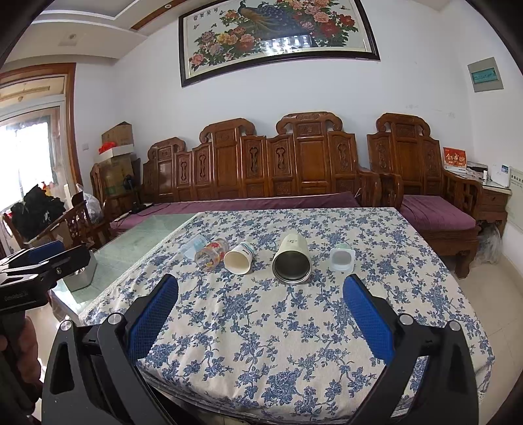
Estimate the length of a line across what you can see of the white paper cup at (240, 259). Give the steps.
True size: about 6.8 cm
Edges: (233, 249), (248, 270)
Size in pixels = sqrt((248 - 233)^2 + (270 - 249)^2) = 26 px
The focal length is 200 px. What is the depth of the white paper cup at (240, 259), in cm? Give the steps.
Depth = focal length * true size / size in pixels = 200 * 6.8 / 26 = 52.3 cm
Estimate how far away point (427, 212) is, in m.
0.856
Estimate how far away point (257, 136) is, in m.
1.543
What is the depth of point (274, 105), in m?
1.448
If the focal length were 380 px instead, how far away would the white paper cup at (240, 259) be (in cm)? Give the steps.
Depth = focal length * true size / size in pixels = 380 * 6.8 / 26 = 99.4 cm
